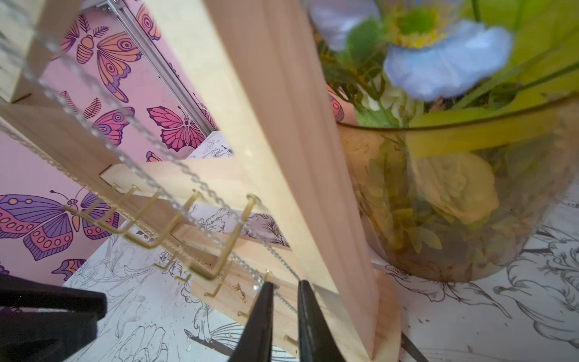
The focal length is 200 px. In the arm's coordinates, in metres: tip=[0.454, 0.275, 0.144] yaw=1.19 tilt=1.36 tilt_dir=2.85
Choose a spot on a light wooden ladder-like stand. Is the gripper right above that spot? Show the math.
Light wooden ladder-like stand: at (244, 47)
Going straight down, the gripper lands at: (348, 359)
Offset right in the picture: about 0.031 m (as if seen from straight overhead; perspective puts the point's pixel left of the landing spot)
Offset up in the picture: about 0.001 m
Picture right, in the arm's axes = (cos(yaw), sin(yaw)) = (cos(1.19), sin(1.19)) = (0.372, 0.928)
Picture up, in the arm's axes = (-sin(yaw), cos(yaw)) = (-0.928, 0.372)
Move = offset right * picture right + offset up * picture up = 0.031 * (0.372, 0.928) + 0.001 * (-0.928, 0.372) = (0.011, 0.029) m
Goal = tip + move = (0.454, 0.275) + (0.011, 0.029) = (0.465, 0.304) m
Length of the move = sqrt(0.011^2 + 0.029^2) = 0.031 m
Lined up (within 0.02 m)? 0.031 >= 0.02, so no
